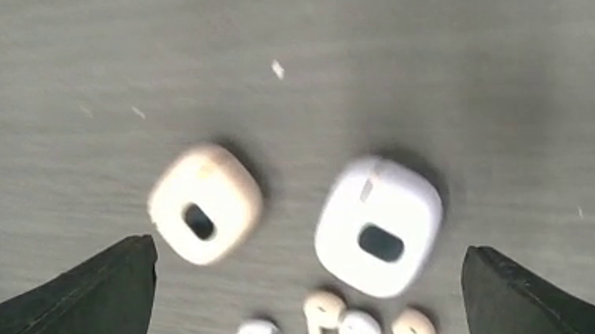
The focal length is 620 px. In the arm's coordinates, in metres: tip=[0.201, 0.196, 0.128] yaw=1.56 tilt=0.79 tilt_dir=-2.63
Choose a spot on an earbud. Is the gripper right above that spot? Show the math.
Earbud: at (412, 328)
Where the gripper would land: (426, 190)
Gap right in the picture ≈ -0.005 m
Gap up in the picture ≈ -0.060 m
Picture right, in the arm's axes = (cos(yaw), sin(yaw)) = (cos(1.56), sin(1.56)) = (0.011, 1.000)
Picture up, in the arm's axes = (-sin(yaw), cos(yaw)) = (-1.000, 0.011)
Move = gap right × picture right + gap up × picture up = -0.005 × (0.011, 1.000) + (-0.060) × (-1.000, 0.011) = (0.060, -0.006) m
Target = tip + move = (0.201, 0.196) + (0.060, -0.006) = (0.261, 0.190) m
Distance to move = √(0.060² + (-0.006)²) = 0.060 m
Lined up (within 0.02 m)? 0.060 ≥ 0.02, so no
